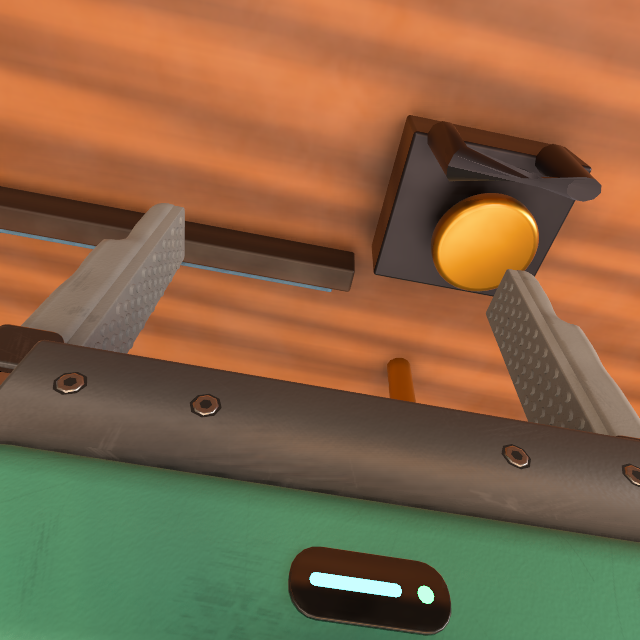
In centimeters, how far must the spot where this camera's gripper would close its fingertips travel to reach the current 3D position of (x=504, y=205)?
11.8

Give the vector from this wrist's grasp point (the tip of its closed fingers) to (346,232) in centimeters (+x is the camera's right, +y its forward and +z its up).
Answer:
(1.0, 16.1, 4.1)

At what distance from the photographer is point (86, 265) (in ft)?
0.385

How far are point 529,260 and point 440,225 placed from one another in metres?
0.053

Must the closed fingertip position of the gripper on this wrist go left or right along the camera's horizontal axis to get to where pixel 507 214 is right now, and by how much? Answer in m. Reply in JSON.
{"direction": "right", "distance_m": 0.088}

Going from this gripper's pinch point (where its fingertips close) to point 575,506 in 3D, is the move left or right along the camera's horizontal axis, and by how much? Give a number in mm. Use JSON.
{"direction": "right", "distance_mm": 30}

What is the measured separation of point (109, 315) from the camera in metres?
0.107

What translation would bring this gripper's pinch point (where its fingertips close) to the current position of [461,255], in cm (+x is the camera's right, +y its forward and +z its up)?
(6.9, 8.9, 1.5)

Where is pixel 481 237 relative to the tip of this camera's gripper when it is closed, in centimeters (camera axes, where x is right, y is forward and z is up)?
(7.7, 8.2, 2.4)

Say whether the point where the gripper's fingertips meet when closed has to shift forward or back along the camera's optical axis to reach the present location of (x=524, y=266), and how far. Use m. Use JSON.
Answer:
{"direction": "forward", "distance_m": 0.091}

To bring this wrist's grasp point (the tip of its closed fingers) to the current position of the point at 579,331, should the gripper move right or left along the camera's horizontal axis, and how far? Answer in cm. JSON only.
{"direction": "right", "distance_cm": 6.7}

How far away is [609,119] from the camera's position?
0.895 feet

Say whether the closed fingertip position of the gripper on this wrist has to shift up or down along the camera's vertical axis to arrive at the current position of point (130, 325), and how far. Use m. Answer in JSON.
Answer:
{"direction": "down", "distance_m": 0.022}

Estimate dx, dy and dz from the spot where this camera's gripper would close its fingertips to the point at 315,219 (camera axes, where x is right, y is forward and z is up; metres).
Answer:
(-0.011, 0.156, 0.049)

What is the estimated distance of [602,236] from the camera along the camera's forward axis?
0.316 m

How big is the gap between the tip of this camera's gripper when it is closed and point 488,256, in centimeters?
12.2

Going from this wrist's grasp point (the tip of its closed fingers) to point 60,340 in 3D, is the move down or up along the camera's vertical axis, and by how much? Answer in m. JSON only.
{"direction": "down", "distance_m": 0.024}

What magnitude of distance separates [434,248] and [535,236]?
0.170 ft

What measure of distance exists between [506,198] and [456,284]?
0.053 meters

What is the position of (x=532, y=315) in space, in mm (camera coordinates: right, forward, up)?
(63, 138, 1)
